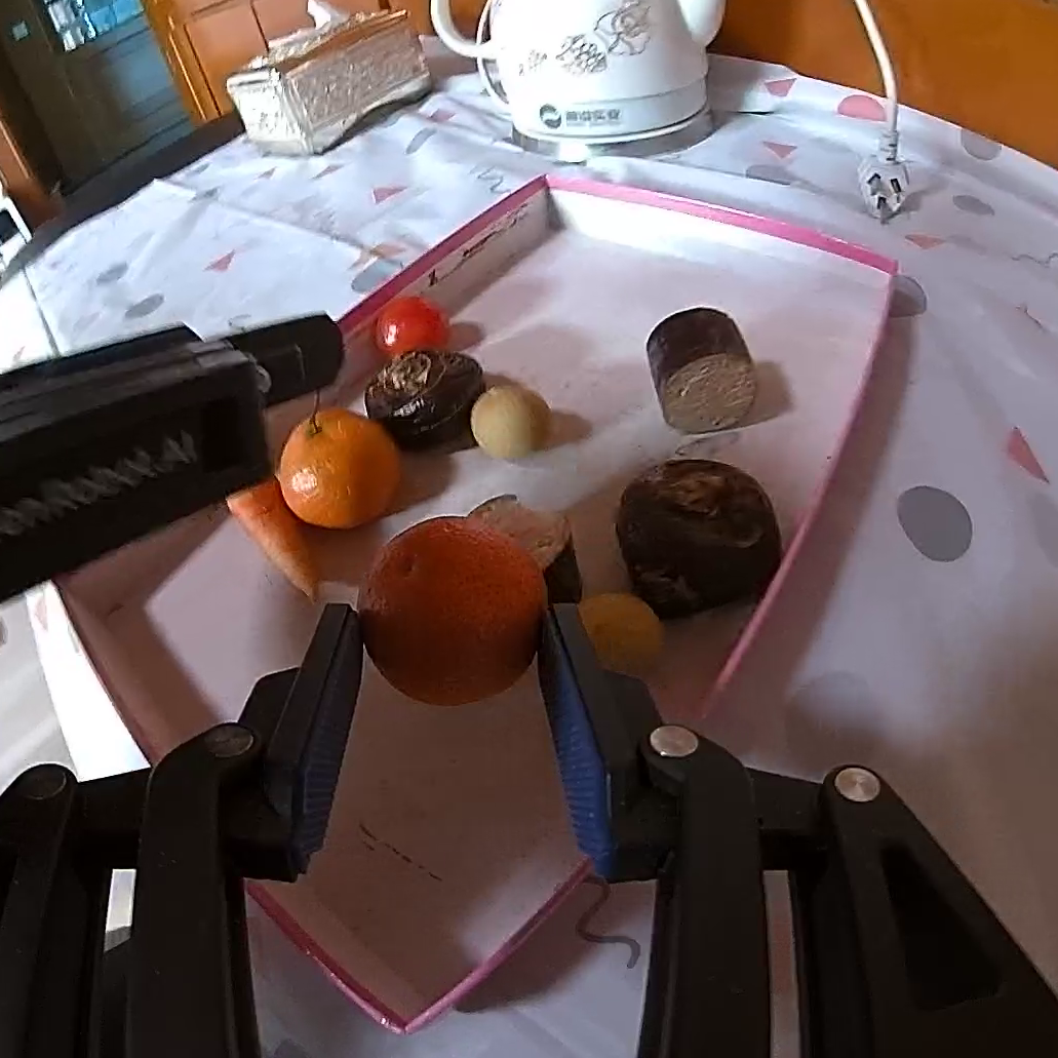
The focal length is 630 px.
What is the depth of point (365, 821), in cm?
14.5
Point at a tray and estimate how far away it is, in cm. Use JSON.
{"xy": [447, 854], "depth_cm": 13.4}
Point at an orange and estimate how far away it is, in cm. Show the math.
Pixel: (453, 603)
Edges: (431, 702), (469, 519)
Size in the image = √((469 - 431)² + (702 - 519)²) = 187 px
Physical size ≈ 3.6 cm
Distance from the camera = focal length · physical size / size in the image = 630 · 3.6 / 187 = 12.1 cm
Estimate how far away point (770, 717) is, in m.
0.139
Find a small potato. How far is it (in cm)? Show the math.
Pixel: (510, 418)
Edges: (471, 422), (548, 422)
Size in the image = 548 - 471 = 77 px
Physical size ≈ 2.6 cm
Distance from the camera = focal length · physical size / size in the image = 630 · 2.6 / 77 = 21.3 cm
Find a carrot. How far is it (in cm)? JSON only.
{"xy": [259, 511], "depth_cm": 20.4}
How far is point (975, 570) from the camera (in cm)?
14.4
